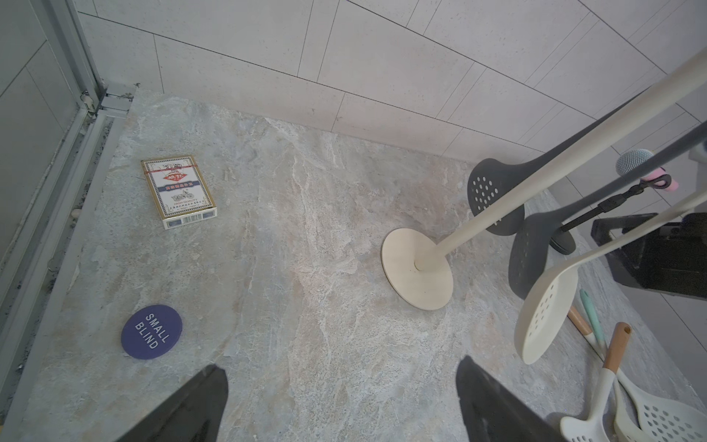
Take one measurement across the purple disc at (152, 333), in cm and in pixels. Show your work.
Physical size ≈ 4.7 cm
Opposite edges: (140, 309), (162, 354)
Apparent size = sqrt((162 - 140)^2 + (354 - 309)^2) = 50 px
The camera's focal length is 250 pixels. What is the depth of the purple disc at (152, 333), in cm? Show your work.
Depth = focal length * physical size / apparent size = 250 * 4.7 / 50 = 23.5 cm
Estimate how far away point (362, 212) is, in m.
0.429
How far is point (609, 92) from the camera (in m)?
0.616
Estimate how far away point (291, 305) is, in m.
0.302
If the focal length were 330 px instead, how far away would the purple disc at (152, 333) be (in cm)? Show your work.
Depth = focal length * physical size / apparent size = 330 * 4.7 / 50 = 31.0 cm
